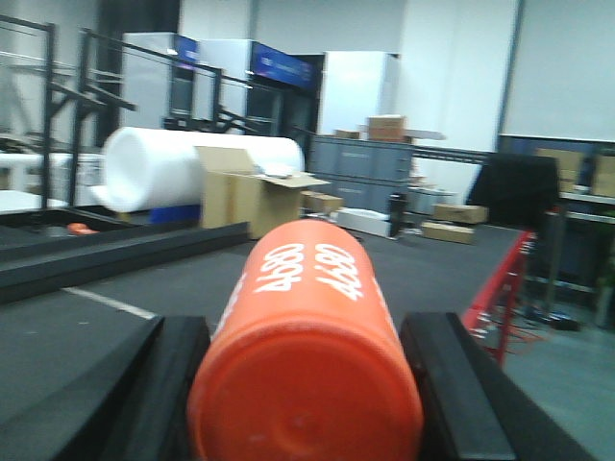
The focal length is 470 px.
(1) Tell which is farther away: the spot at (473, 313) or the spot at (53, 298).
Solution: the spot at (473, 313)
(2) Estimate how far the spot at (71, 376) lies from the orange cylinder @ (307, 336) in the physical scene. I need it in inches.
Solution: 33.9 inches
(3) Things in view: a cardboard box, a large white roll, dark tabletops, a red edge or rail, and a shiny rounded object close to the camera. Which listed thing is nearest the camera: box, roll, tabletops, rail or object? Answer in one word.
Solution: Object
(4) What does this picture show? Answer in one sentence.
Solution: A shiny orange rounded object with pale markings is held up close to the camera, with a blurry workspace of dark tables, boxes and a large white roll behind it.
(5) Is it more than 2 inches from the camera to the spot at (297, 275)?
Solution: yes
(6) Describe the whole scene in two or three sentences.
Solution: The view is of an indoor work area with dark flat surfaces, an open cardboard box and a big white roll in the blurry background. Close to the camera, a glossy orange object with a rounded end sits between dark gripper parts at the bottom of the picture. On the right there is a red edge or rail, with a greyish floor beyond it.
(7) Find the distance between the orange cylinder @ (307, 336) and the camera. I need it in inches.
Solution: 3.6 inches
